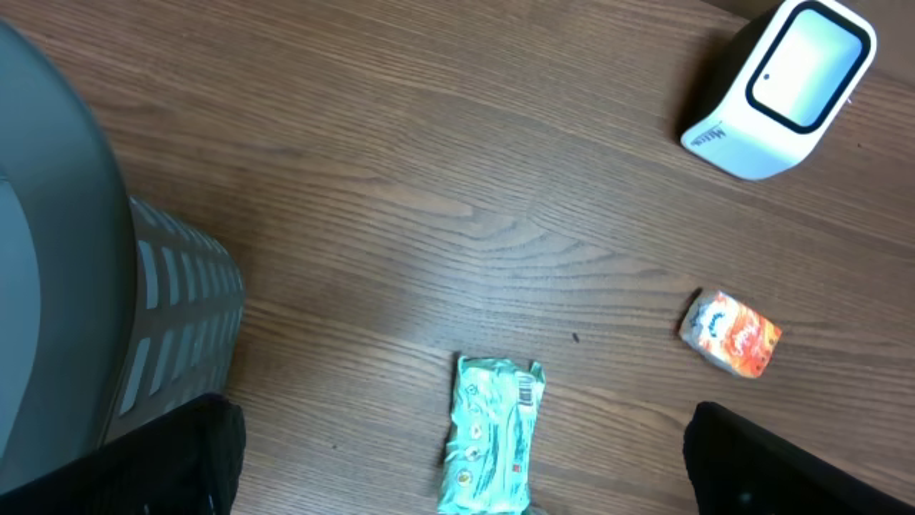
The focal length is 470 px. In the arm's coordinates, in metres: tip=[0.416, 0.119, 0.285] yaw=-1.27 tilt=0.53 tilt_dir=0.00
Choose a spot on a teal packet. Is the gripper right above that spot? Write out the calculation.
Teal packet: pixel (496, 388)
Spot straight below the gripper: (398, 316)
Offset right in the image ≈ 0.077 m
Offset up in the image ≈ -0.055 m
Image right, in the arm's axes = (cos(yaw), sin(yaw)) = (cos(-1.27), sin(-1.27)) = (0.296, -0.955)
Image up, in the arm's axes = (-sin(yaw), cos(yaw)) = (0.955, 0.296)
Move = offset right * image right + offset up * image up = 0.077 * (0.296, -0.955) + (-0.055) * (0.955, 0.296) = (-0.030, -0.090) m
Goal = tip + move = (0.416, 0.119) + (-0.030, -0.090) = (0.386, 0.029) m
Distance to move = sqrt((-0.030)^2 + (-0.090)^2) = 0.095 m
Lined up (within 0.02 m)? 0.095 >= 0.02, so no
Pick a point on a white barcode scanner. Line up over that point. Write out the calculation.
White barcode scanner: pixel (798, 56)
Spot straight below the gripper: (398, 316)
Offset right in the image ≈ 0.301 m
Offset up in the image ≈ 0.205 m
Image right, in the arm's axes = (cos(yaw), sin(yaw)) = (cos(-1.27), sin(-1.27)) = (0.296, -0.955)
Image up, in the arm's axes = (-sin(yaw), cos(yaw)) = (0.955, 0.296)
Move = offset right * image right + offset up * image up = 0.301 * (0.296, -0.955) + 0.205 * (0.955, 0.296) = (0.285, -0.227) m
Goal = tip + move = (0.416, 0.119) + (0.285, -0.227) = (0.701, -0.108) m
Distance to move = sqrt(0.285^2 + (-0.227)^2) = 0.364 m
Lined up to begin with (within 0.02 m)? 0.364 >= 0.02, so no
